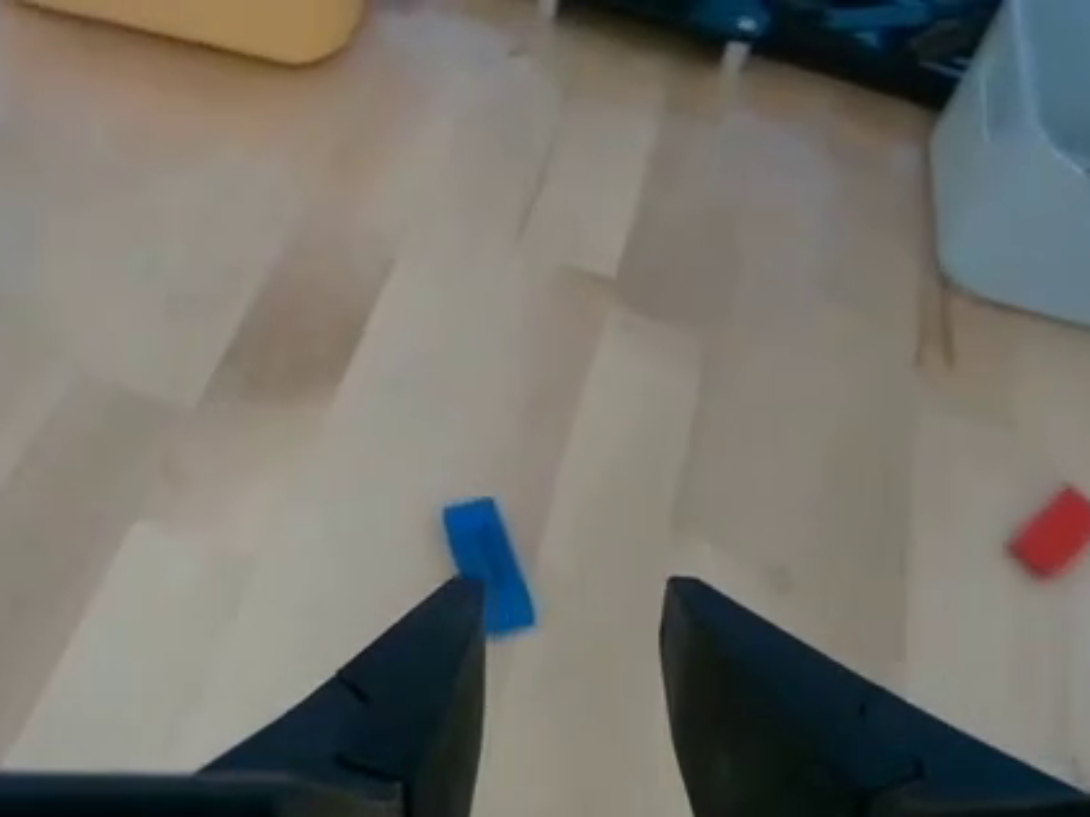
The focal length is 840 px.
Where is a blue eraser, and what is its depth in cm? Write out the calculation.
Location: (479, 541)
Opposite edges: (464, 502), (512, 631)
Size in the image = √((512 - 464)² + (631 - 502)²) = 138 px
Real size ≈ 5.0 cm
Distance = focal length · real size / size in the image = 840 · 5.0 / 138 = 30.4 cm
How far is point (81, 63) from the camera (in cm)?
39.4
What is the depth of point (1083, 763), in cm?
29.8
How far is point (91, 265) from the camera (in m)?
0.342
